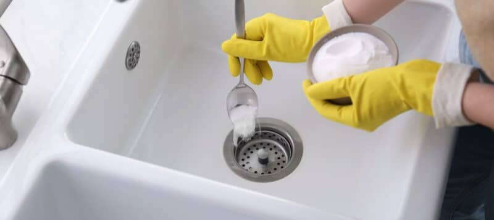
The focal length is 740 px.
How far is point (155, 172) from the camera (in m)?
0.92
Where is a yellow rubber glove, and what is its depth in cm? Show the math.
Pixel: (376, 94)
Opposite edges: (313, 105), (434, 82)
Apparent span = sqrt((434 - 313)^2 + (105 - 82)^2) = 123 px
Real span: about 15.8 cm
Distance = focal length * real span / apparent span = 740 * 15.8 / 123 = 95.1 cm
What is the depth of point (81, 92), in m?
1.00
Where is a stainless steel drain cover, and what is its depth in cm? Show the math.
Pixel: (265, 152)
Opposite edges: (227, 164), (301, 141)
Apparent span = sqrt((301 - 227)^2 + (164 - 141)^2) = 77 px
Real span: about 12.1 cm
Distance = focal length * real span / apparent span = 740 * 12.1 / 77 = 116.3 cm
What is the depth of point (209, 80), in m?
1.24
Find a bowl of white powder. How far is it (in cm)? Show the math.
Pixel: (351, 54)
Opposite edges: (307, 67), (394, 40)
Apparent span = sqrt((394 - 307)^2 + (67 - 40)^2) = 91 px
Real span: about 12.1 cm
Distance = focal length * real span / apparent span = 740 * 12.1 / 91 = 98.4 cm
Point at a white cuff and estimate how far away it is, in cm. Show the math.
Pixel: (450, 95)
Opposite edges: (445, 126), (454, 63)
Apparent span = sqrt((454 - 445)^2 + (126 - 63)^2) = 64 px
Real span: about 7.8 cm
Distance = focal length * real span / apparent span = 740 * 7.8 / 64 = 90.2 cm
